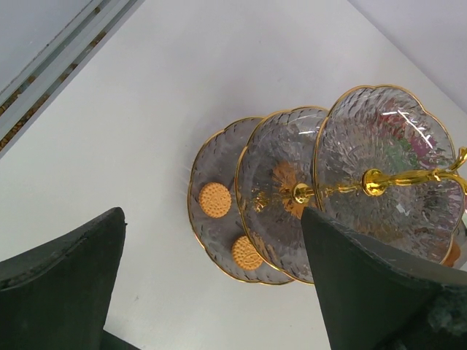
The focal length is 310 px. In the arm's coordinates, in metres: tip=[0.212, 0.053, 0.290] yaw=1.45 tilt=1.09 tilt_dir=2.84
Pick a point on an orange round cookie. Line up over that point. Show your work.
Orange round cookie: pixel (214, 197)
Going straight down, the gripper lands at: (144, 226)
Offset right in the picture: about 0.094 m
Offset up in the picture: about 0.040 m
Picture right, in the arm's axes = (cos(yaw), sin(yaw)) = (cos(1.45), sin(1.45)) = (0.121, 0.993)
Picture up, in the arm's axes = (-sin(yaw), cos(yaw)) = (-0.993, 0.121)
Move = offset right * picture right + offset up * picture up = 0.094 * (0.121, 0.993) + 0.040 * (-0.993, 0.121) = (-0.028, 0.098) m
New position = tip + move = (0.212, 0.053) + (-0.028, 0.098) = (0.184, 0.151) m
Distance to move = sqrt((-0.028)^2 + 0.098^2) = 0.102 m
Lined up to begin with (within 0.02 m)? 0.102 >= 0.02, so no
